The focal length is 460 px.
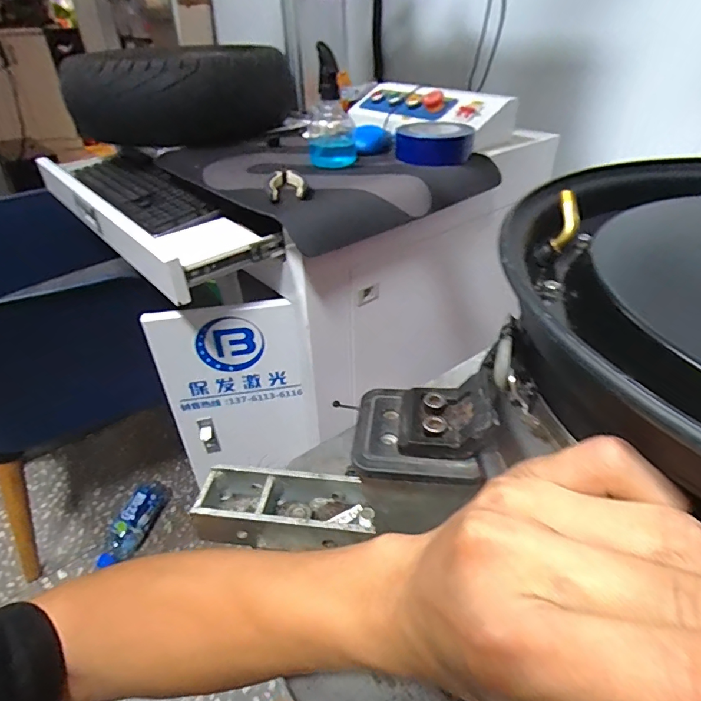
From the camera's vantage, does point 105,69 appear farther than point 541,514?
Yes

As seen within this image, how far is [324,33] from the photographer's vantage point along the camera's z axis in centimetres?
117.0

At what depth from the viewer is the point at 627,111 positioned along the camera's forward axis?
2.794 feet

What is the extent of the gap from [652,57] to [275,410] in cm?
90.2

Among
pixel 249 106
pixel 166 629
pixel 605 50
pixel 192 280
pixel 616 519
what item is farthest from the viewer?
pixel 249 106

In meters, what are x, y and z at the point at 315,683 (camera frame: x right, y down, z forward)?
(-0.020, 0.190, 0.264)

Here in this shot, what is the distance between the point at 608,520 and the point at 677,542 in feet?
0.056

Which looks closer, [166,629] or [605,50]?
[166,629]

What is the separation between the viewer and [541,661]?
11.5cm

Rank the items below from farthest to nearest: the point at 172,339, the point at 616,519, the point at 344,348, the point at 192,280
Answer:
the point at 344,348 > the point at 172,339 > the point at 192,280 > the point at 616,519

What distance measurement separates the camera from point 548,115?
91.6 cm

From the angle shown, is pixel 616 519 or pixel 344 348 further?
pixel 344 348

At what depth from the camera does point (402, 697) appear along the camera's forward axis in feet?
0.839

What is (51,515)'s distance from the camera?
997 millimetres

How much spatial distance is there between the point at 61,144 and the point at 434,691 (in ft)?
7.235

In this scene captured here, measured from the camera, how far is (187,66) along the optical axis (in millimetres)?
828

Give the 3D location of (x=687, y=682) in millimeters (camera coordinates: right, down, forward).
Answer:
(72, 71, 99)

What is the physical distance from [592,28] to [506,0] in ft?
0.618

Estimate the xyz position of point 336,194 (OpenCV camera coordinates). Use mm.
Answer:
(-19, -211, 627)

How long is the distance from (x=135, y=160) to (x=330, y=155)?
0.369m

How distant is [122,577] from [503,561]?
0.860ft

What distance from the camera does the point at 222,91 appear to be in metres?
0.913

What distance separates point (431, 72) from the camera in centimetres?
137.1
